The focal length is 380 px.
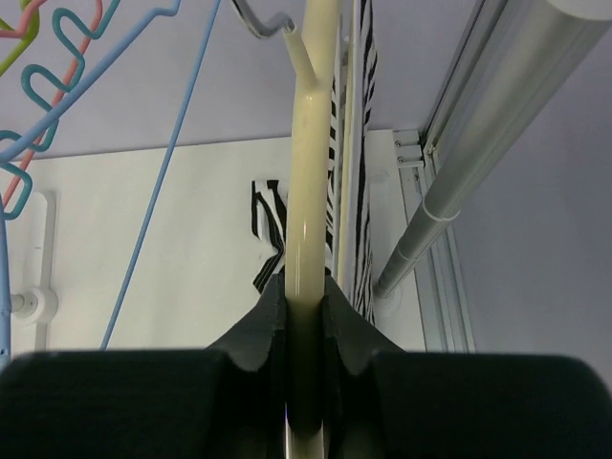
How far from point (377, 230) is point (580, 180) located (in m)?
0.284

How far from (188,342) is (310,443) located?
0.475 meters

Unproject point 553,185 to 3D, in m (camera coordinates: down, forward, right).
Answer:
(-0.046, 0.347, 0.228)

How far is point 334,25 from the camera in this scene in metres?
0.133

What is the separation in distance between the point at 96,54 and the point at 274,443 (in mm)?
515

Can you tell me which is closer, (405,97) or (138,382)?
(138,382)

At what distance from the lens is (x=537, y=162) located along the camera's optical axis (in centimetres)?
36.8

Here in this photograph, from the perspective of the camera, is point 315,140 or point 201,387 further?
point 315,140

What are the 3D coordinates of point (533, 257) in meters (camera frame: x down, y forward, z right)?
(0.025, 0.387, 0.233)

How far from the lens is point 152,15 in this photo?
40.2cm

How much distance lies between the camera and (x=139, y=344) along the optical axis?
1.759 ft

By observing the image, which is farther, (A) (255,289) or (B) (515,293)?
(A) (255,289)

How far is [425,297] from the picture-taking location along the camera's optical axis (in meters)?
0.553

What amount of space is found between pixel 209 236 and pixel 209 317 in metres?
0.125

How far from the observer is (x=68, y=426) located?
0.098ft

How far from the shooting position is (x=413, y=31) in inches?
17.58

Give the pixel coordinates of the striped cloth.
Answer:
[363, 220]

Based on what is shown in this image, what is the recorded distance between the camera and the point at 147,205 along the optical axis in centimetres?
60.6
